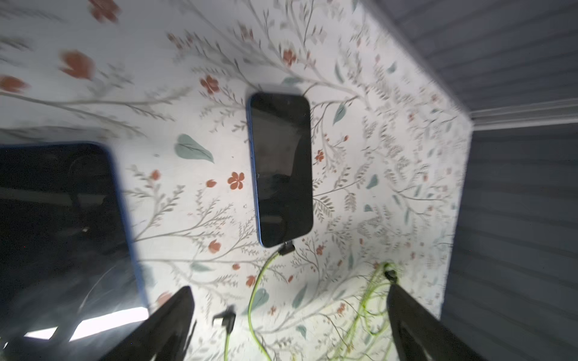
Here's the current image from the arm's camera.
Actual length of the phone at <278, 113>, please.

6 inches

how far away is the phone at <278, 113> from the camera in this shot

8 inches

